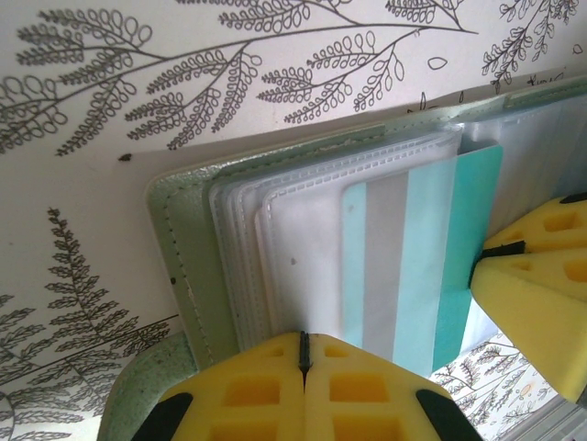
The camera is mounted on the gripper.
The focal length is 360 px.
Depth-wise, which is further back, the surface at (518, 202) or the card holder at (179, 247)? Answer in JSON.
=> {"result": "surface at (518, 202)"}
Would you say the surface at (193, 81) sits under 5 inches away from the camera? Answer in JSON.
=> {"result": true}
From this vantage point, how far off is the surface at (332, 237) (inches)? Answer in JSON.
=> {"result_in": 3.3}
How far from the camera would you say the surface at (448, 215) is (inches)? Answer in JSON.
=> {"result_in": 4.0}
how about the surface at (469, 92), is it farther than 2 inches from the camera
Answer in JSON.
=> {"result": true}
